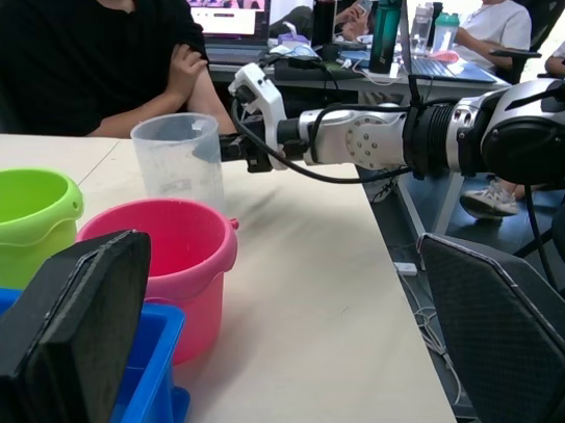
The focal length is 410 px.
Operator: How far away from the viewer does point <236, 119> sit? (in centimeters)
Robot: Point <236, 119> sits about 48.6 centimetres away.
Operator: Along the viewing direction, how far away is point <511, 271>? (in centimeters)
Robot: 7.3 centimetres from the camera.
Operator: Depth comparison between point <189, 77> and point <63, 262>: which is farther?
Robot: Point <189, 77> is farther.
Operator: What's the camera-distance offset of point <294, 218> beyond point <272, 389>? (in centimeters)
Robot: 21.3 centimetres more distance.
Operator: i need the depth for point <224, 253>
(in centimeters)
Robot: It's about 28.6 centimetres away.
